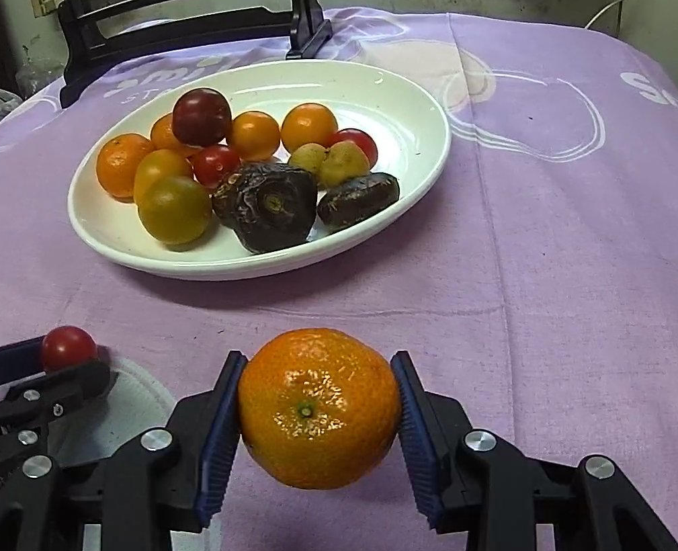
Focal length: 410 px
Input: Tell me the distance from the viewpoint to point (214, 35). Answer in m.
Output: 0.427
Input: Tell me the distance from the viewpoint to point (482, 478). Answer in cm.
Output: 7.1
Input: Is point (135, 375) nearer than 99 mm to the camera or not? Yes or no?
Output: No.
